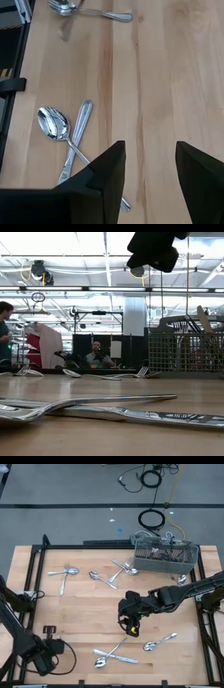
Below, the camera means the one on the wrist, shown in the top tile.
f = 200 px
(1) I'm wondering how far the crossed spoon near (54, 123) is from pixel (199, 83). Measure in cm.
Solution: Approximately 23.0 centimetres.
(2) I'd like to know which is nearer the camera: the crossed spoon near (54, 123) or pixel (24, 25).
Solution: The crossed spoon near (54, 123).
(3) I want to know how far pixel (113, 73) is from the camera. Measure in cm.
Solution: Approximately 34.4 centimetres.
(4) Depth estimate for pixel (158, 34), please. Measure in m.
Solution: Approximately 0.347 metres.
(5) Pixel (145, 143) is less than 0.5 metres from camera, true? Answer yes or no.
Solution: Yes.
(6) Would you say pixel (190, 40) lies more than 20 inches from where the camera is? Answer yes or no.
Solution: No.
